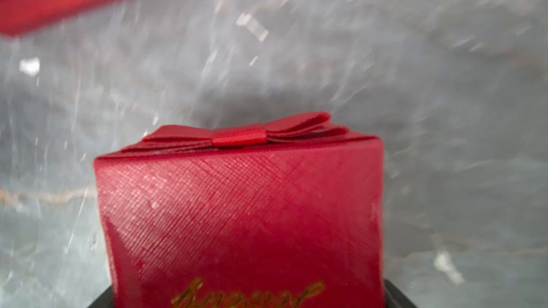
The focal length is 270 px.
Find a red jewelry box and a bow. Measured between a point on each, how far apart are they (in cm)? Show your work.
Red jewelry box: at (243, 214), depth ≈ 7.4 cm
Bow: at (278, 134), depth ≈ 7.9 cm
Gap in the image plane ≈ 2.3 cm
Depth gap = 7.9 - 7.4 = 0.5 cm
Straight-line distance = √(gap in the image plane² + depth gap²) = √(2.3² + 0.5²) = 2.4 cm
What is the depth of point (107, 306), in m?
0.079
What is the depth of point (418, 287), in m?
0.123
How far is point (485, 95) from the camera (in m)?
0.118
